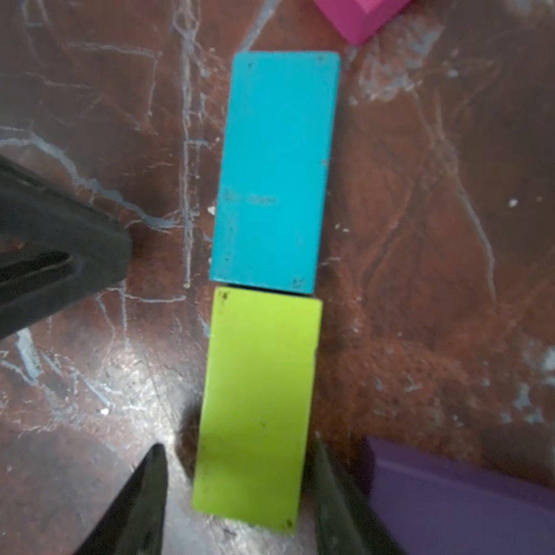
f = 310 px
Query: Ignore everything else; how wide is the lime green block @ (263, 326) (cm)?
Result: 2.9 cm
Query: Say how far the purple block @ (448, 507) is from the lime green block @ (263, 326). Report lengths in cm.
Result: 6.3 cm
